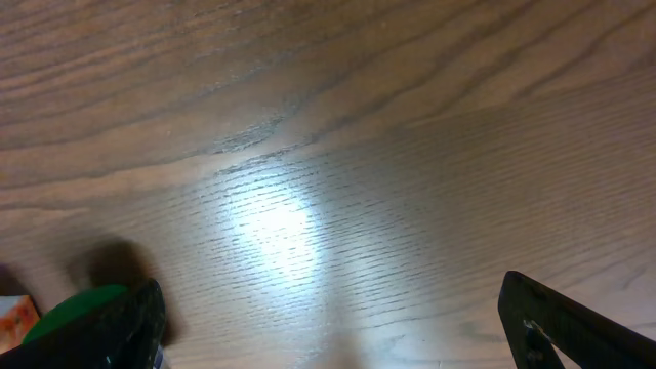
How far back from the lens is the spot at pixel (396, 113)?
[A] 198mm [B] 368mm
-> [A]
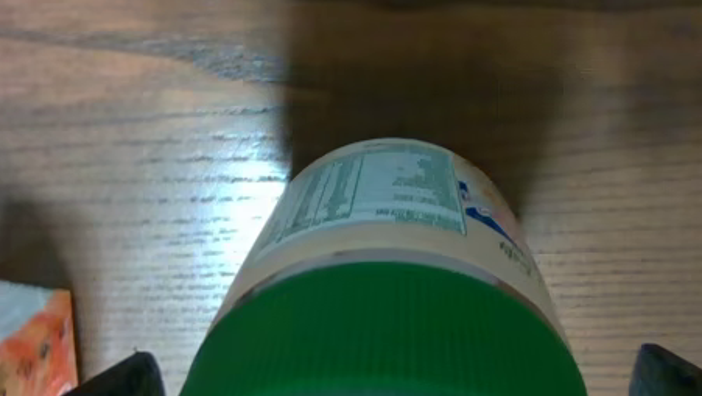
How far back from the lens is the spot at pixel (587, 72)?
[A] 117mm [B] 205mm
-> [A]
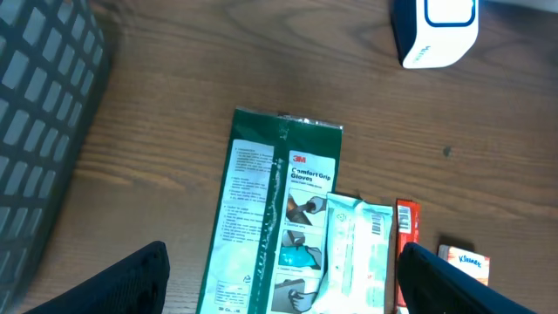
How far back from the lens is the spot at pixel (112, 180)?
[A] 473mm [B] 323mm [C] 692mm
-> [B]
